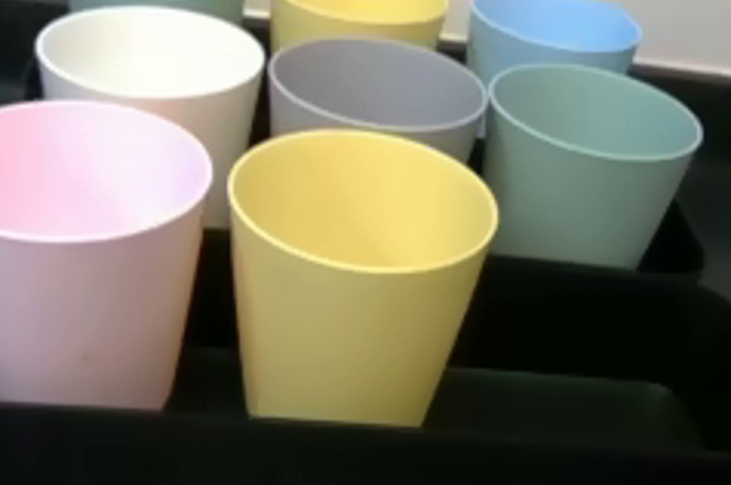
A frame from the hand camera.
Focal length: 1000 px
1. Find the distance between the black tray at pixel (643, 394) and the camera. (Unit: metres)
roughly 0.354 metres
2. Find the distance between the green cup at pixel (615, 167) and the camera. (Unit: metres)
roughly 0.325 metres
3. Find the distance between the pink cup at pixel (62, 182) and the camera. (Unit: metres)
roughly 0.292 metres
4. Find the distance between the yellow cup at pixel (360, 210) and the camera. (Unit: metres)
roughly 0.303 metres
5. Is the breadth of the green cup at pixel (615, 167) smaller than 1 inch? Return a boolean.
false
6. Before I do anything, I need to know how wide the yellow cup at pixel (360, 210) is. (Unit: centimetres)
roughly 6.3 centimetres
